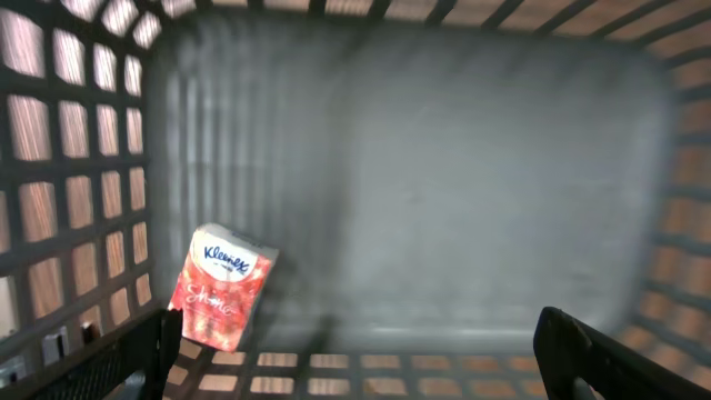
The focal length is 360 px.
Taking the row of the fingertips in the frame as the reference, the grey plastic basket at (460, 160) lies above it.
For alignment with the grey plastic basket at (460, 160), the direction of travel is right.
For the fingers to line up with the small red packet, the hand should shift 8 cm left.
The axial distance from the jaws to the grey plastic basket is 17 cm.
